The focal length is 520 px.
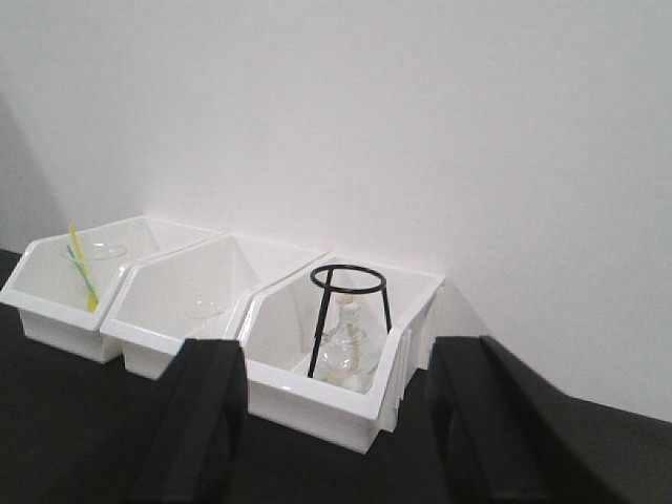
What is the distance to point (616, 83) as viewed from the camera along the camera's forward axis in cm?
52.2

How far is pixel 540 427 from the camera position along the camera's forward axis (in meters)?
0.080

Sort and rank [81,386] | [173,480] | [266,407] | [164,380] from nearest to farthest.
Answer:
[173,480] < [164,380] < [266,407] < [81,386]

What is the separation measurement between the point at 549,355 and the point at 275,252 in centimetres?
36.3

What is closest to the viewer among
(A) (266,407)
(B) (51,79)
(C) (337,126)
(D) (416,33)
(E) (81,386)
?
(A) (266,407)

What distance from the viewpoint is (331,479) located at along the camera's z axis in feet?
1.436

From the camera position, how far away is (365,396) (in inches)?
17.46

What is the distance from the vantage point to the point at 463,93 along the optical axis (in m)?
0.580

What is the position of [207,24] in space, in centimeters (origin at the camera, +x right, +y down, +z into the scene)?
(-17.0, -27.6, 69.1)

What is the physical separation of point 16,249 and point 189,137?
450 millimetres

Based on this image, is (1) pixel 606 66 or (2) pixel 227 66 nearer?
(1) pixel 606 66

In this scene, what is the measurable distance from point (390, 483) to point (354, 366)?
5.20 inches

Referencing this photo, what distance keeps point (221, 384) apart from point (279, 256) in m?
0.615

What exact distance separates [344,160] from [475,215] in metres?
0.173

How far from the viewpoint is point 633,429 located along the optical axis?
1.782ft

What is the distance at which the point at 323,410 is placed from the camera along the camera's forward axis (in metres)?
0.474

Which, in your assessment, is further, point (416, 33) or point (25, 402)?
point (416, 33)

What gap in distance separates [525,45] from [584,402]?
39.7 centimetres

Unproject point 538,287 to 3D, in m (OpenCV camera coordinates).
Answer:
(0.227, 0.060, 0.591)

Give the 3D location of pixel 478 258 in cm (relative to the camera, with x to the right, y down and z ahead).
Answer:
(16.6, 2.9, 61.1)

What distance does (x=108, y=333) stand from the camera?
547 millimetres

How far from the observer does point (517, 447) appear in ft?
0.267

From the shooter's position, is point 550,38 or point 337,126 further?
point 337,126
